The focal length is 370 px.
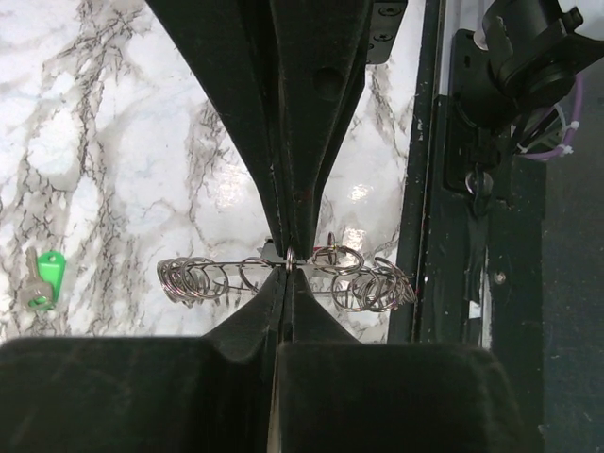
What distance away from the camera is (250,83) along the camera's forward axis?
0.302 feet

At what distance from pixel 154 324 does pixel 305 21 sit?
295 mm

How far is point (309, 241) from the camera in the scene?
0.464ft

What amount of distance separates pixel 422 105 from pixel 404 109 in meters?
0.02

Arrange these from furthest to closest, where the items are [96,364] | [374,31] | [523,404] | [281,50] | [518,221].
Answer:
[518,221], [523,404], [374,31], [281,50], [96,364]

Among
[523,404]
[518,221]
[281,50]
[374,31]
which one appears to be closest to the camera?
[281,50]

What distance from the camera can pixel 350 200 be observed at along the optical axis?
362mm

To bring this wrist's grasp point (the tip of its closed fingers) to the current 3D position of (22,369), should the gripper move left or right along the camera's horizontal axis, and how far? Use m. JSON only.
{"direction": "left", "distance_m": 0.018}

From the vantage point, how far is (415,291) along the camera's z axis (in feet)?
1.16

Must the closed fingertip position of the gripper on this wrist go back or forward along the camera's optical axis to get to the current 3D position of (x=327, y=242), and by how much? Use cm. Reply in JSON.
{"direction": "forward", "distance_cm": 18.1}

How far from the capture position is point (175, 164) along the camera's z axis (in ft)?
1.14

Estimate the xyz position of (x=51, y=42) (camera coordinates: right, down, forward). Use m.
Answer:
(-0.250, -0.186, 0.361)

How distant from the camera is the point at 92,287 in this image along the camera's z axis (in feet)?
1.02

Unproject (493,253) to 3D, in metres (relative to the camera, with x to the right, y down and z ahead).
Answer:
(0.187, 0.022, 0.365)

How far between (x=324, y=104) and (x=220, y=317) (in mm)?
261

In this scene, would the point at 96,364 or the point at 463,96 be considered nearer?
the point at 96,364

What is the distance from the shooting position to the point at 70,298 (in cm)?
30.8

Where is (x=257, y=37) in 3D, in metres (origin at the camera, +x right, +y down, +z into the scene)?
(-0.011, -0.044, 0.083)

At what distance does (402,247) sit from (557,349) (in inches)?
6.94

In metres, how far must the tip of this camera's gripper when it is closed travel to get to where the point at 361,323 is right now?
0.20

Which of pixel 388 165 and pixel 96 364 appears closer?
pixel 96 364

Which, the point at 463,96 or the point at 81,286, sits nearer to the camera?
the point at 81,286

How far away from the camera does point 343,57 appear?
83mm

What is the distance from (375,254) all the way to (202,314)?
167 mm

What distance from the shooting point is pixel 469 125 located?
388 millimetres

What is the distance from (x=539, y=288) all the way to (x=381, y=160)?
0.660 ft

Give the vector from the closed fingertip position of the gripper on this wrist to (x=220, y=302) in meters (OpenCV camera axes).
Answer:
(-0.067, 0.044, 0.174)
